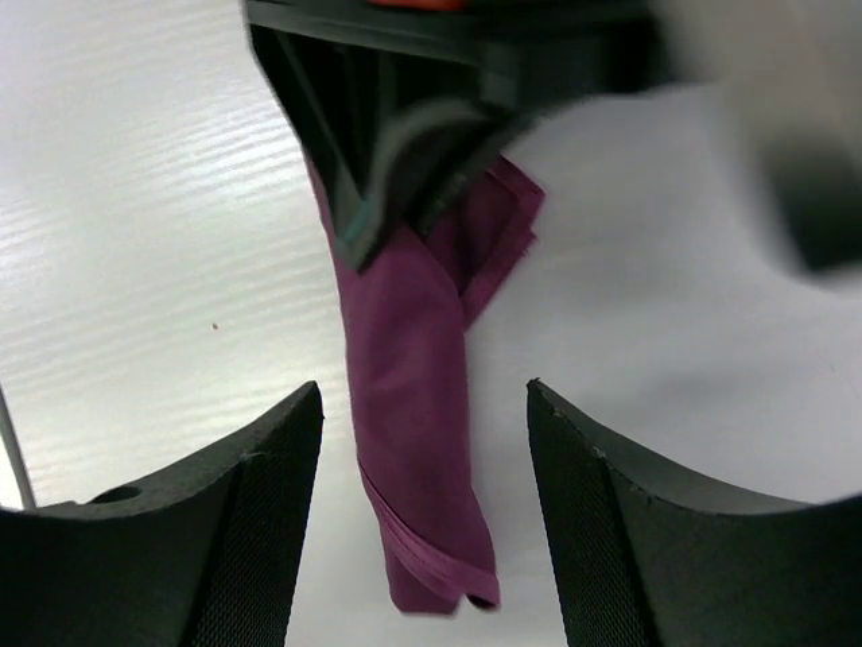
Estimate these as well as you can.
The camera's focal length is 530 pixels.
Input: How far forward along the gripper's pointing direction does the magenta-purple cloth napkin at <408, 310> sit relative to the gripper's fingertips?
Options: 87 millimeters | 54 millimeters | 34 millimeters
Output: 34 millimeters
